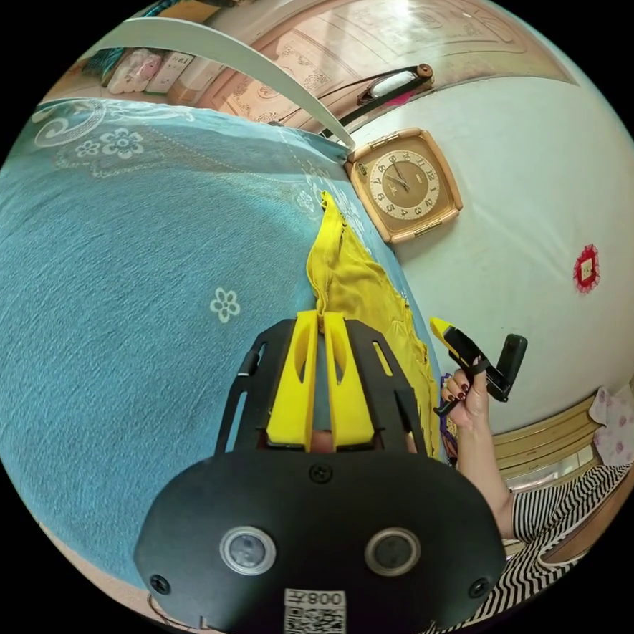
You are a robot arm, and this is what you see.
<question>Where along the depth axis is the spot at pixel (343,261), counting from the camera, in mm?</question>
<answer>420 mm</answer>
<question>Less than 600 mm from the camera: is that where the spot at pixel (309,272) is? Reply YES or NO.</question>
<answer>YES</answer>
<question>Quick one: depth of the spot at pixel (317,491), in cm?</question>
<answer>4.2 cm</answer>
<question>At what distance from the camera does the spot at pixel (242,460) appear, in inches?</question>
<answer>1.9 in</answer>
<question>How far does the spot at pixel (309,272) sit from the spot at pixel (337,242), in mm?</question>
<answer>143 mm</answer>
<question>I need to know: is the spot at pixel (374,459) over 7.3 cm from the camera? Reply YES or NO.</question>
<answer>NO</answer>
